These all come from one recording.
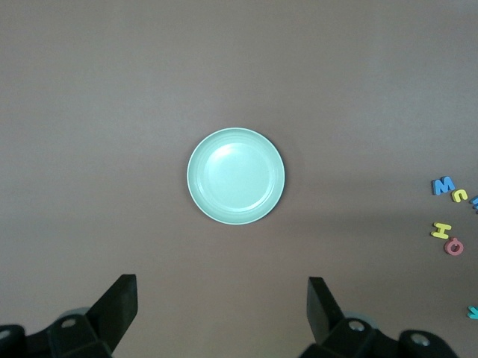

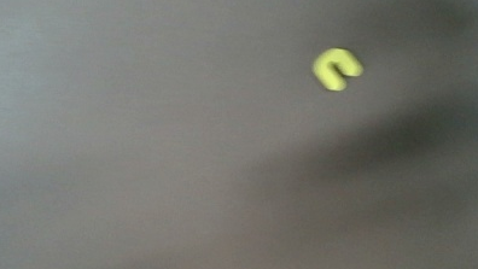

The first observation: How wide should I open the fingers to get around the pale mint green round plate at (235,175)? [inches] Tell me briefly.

The pale mint green round plate at (235,175): about 7.9 inches.

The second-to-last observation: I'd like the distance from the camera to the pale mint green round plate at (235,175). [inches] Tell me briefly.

It's about 24.0 inches away.

